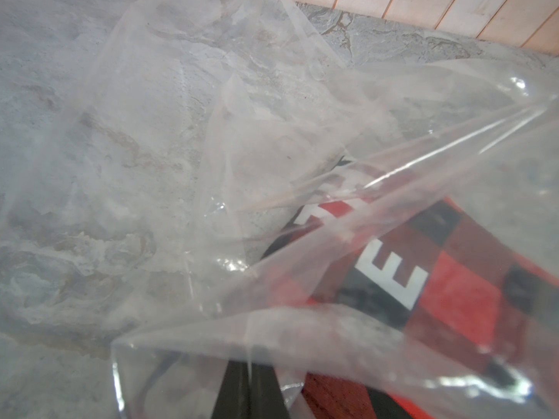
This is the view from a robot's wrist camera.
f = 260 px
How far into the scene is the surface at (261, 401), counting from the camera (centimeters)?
6.7
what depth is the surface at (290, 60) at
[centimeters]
25.1
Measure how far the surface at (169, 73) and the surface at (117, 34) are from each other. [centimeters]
6.5
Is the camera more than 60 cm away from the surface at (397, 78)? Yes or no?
No
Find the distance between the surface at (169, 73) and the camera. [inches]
8.2
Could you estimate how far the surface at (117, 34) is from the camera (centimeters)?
21.5
